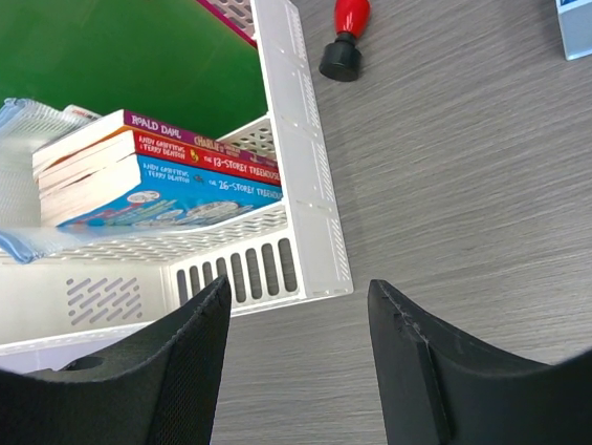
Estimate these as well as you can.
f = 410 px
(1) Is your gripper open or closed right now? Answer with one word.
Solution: Open
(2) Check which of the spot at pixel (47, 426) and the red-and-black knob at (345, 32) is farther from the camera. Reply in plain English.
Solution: Seen from the camera, of the spot at pixel (47, 426) and the red-and-black knob at (345, 32) the further one is the red-and-black knob at (345, 32).
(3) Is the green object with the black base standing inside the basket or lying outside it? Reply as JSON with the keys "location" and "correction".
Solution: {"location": "outside the basket", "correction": "The object with the black base is red, not green."}
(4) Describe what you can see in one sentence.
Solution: A white plastic basket holding a few children's books and a green item sits on a grey wood-grain surface, with a red-and-black object lying beside it and my two dark gripper fingers in front.
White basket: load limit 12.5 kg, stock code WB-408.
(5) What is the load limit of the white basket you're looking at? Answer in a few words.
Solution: 12.5 kg
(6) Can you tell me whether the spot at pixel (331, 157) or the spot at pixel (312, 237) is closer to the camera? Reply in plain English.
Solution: In the comparison between the spot at pixel (331, 157) and the spot at pixel (312, 237), the closer to the camera is the spot at pixel (312, 237).
